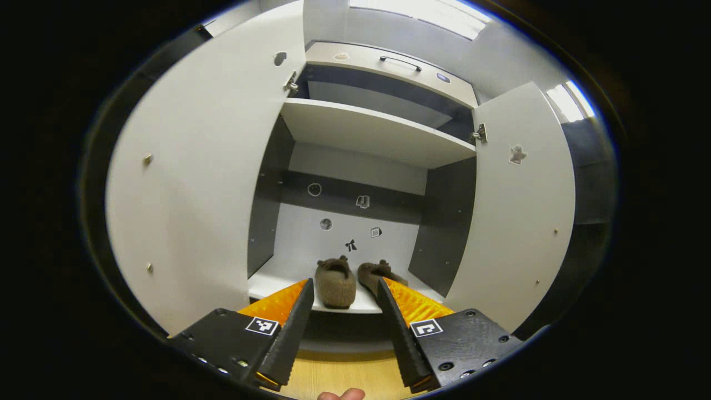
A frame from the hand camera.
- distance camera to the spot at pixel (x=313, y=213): 55 centimetres
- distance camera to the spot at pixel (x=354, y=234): 58 centimetres
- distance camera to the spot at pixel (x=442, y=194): 49 centimetres
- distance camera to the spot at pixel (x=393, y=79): 32 centimetres
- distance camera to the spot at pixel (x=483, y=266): 27 centimetres
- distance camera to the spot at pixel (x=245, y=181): 24 centimetres
